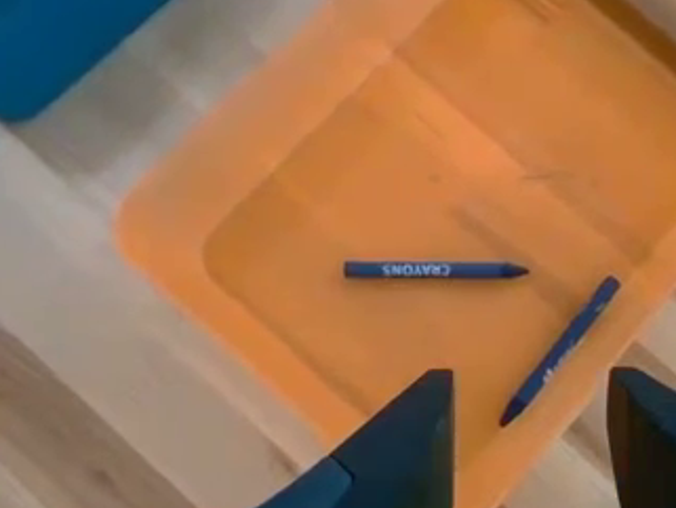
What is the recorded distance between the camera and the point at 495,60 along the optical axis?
348 millimetres

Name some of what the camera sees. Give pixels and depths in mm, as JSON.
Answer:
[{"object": "translucent orange bin", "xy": [483, 194], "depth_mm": 336}]

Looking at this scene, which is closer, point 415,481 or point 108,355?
point 415,481

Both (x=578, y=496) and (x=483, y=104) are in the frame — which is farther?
(x=483, y=104)

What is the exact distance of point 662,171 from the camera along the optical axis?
1.066 feet

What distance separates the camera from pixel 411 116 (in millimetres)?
348

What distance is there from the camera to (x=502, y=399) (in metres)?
0.315

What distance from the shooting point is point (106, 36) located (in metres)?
0.362

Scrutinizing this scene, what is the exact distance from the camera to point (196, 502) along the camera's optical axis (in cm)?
32.6

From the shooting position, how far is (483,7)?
35.4cm

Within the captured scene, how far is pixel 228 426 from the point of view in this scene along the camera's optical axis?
0.331m

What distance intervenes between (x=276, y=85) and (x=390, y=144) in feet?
0.215

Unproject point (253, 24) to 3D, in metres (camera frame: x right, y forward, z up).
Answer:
(-0.041, 0.369, 0.118)

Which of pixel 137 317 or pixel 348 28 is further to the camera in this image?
pixel 137 317

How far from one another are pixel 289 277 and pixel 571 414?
148mm

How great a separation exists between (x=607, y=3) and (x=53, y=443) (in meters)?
0.345

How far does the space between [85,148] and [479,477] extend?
0.249 meters

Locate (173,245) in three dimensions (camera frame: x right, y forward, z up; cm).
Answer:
(-7.6, 34.9, 0.4)
